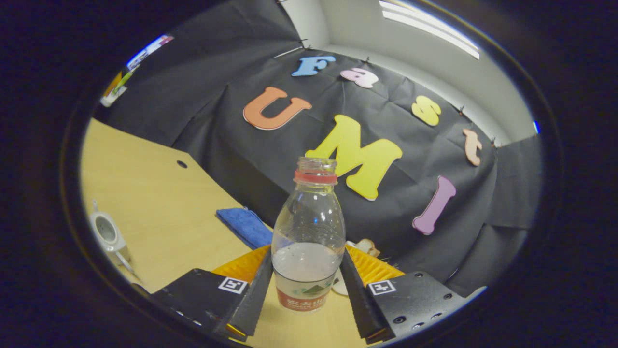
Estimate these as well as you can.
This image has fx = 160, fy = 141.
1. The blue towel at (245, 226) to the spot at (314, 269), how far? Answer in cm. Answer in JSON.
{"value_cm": 42.5}
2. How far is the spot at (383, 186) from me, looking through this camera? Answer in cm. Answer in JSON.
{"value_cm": 59.2}
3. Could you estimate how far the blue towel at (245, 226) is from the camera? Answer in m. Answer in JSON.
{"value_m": 0.448}
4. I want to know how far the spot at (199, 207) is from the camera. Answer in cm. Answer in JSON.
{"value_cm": 38.7}
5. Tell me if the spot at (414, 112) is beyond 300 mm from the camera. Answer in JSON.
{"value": true}
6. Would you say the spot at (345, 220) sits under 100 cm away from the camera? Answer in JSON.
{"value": true}
